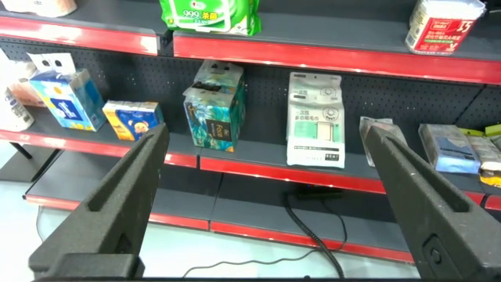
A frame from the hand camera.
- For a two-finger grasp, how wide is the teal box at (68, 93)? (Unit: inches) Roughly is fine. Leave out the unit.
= 7
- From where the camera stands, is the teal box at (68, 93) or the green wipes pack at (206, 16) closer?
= green wipes pack
